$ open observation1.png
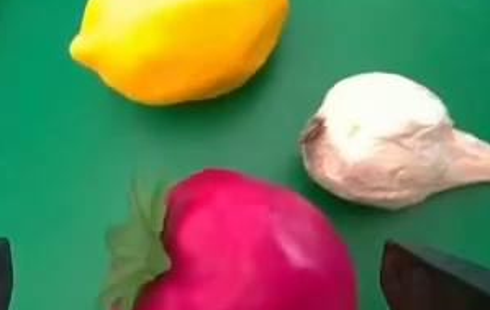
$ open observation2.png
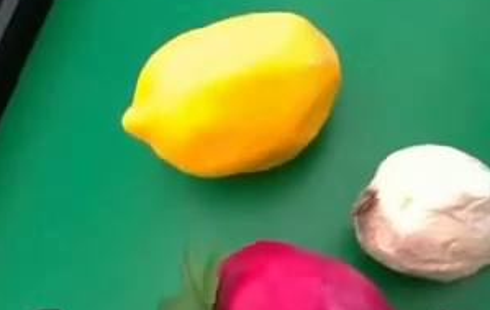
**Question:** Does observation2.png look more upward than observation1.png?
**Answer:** yes

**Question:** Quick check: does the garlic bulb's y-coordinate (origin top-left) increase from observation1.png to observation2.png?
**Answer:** yes

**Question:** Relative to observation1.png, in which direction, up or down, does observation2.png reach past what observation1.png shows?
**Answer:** up

